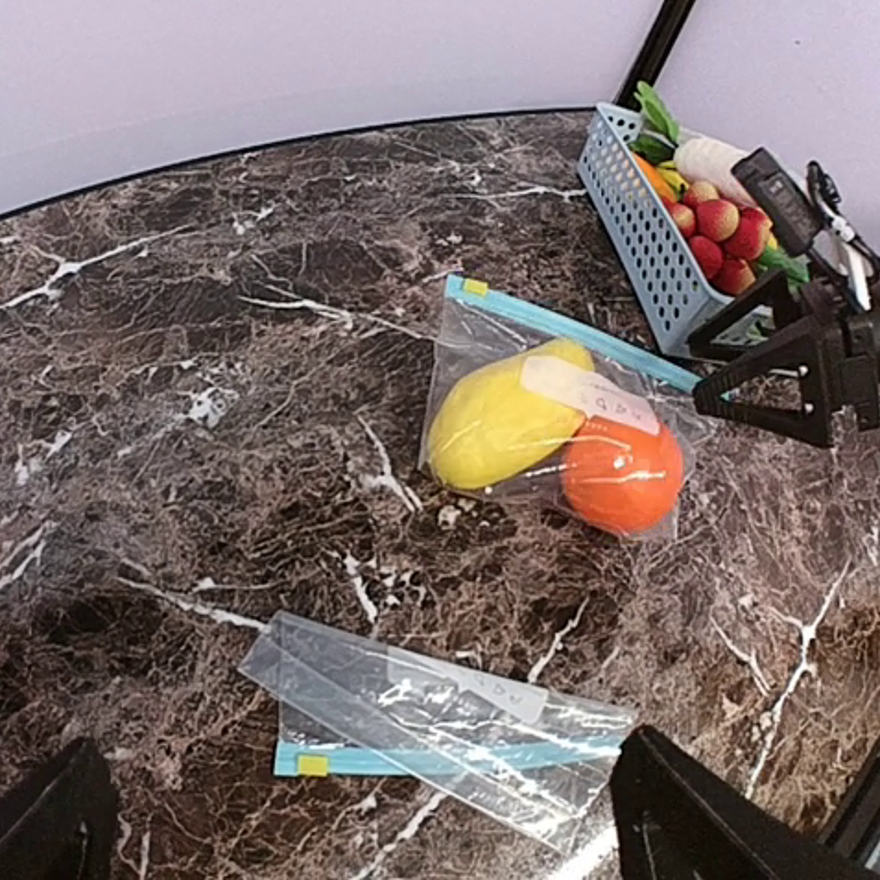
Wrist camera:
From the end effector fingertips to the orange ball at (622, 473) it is 28.9 cm.
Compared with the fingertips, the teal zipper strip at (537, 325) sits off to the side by 11.2 cm to the right.
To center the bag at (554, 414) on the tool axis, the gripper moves 10.8 cm to the right and 3.7 cm down.
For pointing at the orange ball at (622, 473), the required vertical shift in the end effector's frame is down.
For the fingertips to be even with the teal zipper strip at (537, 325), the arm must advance 31.3 cm.
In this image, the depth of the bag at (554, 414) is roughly 33.8 cm.
